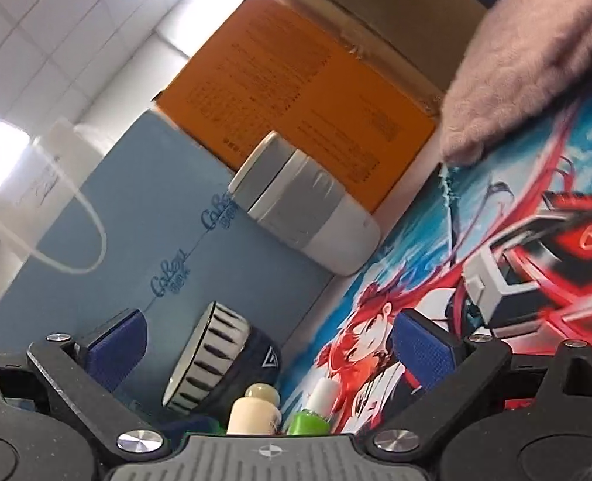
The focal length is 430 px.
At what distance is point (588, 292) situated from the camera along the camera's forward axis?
14.1 centimetres

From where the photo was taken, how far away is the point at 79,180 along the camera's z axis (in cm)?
44.1

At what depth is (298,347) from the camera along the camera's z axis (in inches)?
15.93

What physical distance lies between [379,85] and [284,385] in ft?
1.15

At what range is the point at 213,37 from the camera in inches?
18.66

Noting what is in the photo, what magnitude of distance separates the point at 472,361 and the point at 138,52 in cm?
443.0

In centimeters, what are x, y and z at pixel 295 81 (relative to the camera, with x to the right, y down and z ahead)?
(0.1, -18.4, 48.5)

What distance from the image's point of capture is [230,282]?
0.45m

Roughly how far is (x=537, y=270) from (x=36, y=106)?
12.002ft

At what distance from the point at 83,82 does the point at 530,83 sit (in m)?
3.92

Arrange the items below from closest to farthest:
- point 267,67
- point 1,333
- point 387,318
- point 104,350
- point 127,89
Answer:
1. point 104,350
2. point 387,318
3. point 1,333
4. point 267,67
5. point 127,89

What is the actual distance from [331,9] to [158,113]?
22.7cm

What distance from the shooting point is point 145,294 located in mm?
426

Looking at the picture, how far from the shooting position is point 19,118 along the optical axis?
9.203ft

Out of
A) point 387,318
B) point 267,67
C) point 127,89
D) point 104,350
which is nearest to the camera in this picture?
point 104,350

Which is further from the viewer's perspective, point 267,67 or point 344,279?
point 267,67

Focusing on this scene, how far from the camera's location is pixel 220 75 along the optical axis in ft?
1.57

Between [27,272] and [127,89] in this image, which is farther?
[127,89]

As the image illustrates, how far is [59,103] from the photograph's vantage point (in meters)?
3.23

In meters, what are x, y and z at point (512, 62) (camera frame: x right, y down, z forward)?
(0.148, -0.116, 0.251)

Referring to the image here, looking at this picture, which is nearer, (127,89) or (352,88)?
(352,88)

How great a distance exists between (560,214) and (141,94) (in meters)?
4.21

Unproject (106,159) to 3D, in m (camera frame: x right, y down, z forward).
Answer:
(-0.200, -0.084, 0.426)
